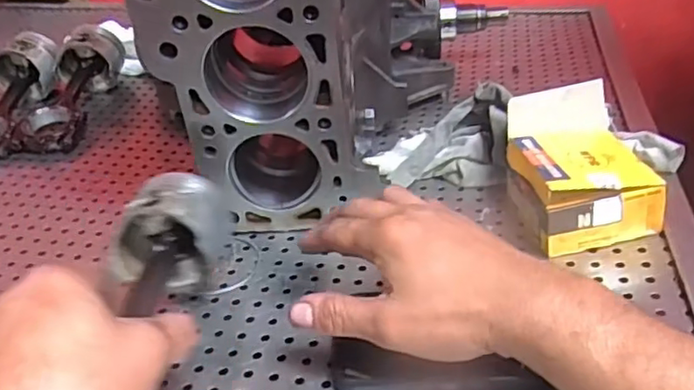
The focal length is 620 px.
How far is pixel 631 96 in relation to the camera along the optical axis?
2.002 ft

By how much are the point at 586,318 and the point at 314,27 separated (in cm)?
23.7

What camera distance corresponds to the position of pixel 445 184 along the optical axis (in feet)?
1.76

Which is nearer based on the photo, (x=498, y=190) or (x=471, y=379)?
(x=471, y=379)

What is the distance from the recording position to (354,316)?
324 millimetres

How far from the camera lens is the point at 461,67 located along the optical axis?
73.8 centimetres

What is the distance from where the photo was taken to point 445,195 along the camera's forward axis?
1.726ft

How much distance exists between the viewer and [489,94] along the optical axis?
532 millimetres

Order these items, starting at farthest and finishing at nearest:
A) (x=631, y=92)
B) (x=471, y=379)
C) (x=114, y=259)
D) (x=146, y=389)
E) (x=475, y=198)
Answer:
(x=631, y=92)
(x=475, y=198)
(x=114, y=259)
(x=471, y=379)
(x=146, y=389)

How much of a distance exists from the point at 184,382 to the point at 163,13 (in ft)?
0.76

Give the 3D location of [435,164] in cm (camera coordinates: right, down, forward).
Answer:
(7.8, -2.6, 54.0)

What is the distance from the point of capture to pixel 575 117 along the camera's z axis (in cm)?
48.0

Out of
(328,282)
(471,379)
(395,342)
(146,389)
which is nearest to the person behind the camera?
(146,389)

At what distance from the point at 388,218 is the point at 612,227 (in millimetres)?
187

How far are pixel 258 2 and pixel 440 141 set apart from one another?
22.0cm

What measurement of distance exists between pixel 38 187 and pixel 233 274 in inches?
9.95

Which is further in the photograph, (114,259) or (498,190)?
(498,190)

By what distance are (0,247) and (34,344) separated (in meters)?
0.30

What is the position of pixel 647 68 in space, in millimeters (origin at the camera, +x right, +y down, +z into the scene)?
(429, -180, 881)

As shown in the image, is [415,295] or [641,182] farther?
[641,182]

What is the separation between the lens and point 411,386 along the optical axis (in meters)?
0.36

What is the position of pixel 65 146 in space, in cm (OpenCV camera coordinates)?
(-28.7, -4.9, 62.8)

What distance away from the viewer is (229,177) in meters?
0.47
